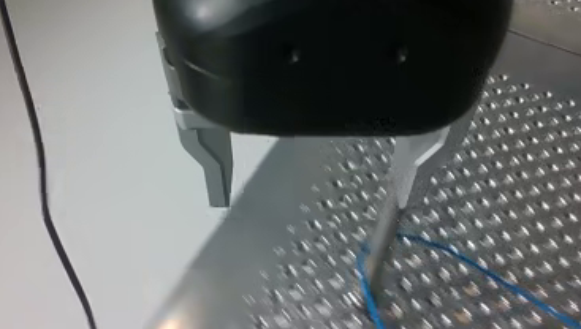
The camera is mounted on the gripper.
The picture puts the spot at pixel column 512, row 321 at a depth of 313 mm.
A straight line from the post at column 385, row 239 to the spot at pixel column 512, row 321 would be 131 mm long.
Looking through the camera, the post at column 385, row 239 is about 247 mm away.
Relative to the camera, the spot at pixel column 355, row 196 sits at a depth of 363 mm.
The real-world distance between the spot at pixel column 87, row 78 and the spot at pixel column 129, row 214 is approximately 151 mm.
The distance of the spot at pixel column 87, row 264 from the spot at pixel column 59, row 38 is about 241 mm.
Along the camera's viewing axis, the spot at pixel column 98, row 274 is 322 mm out.
